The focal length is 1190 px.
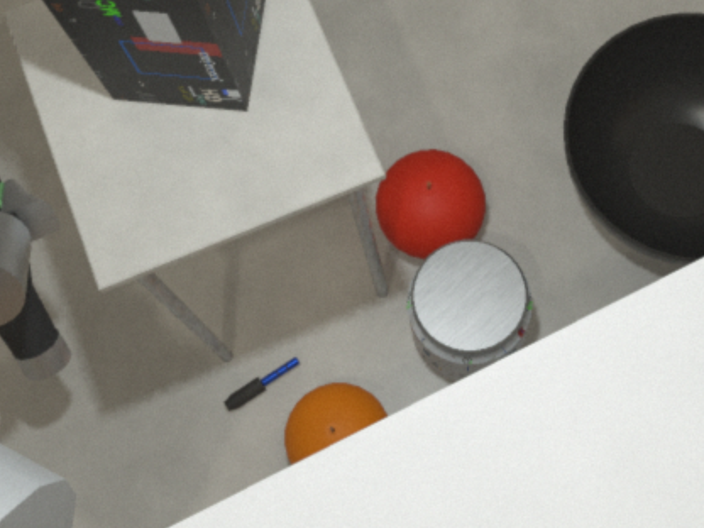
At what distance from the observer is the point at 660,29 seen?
82.6 centimetres

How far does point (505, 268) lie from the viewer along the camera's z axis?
758 mm

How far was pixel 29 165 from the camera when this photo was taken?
911 mm

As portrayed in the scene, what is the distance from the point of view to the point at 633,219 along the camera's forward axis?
33.29 inches

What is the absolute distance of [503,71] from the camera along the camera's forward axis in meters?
0.897

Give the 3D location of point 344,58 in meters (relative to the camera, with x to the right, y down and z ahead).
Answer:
(-0.006, -0.159, 0.911)

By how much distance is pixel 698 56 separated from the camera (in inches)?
33.33

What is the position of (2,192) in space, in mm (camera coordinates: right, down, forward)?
(-190, -40, 663)

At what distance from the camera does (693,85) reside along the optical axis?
0.861 m

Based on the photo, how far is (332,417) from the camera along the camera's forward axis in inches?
30.46

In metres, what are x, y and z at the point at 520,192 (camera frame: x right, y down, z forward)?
(0.125, -0.053, 0.870)

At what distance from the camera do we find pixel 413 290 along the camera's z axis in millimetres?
760
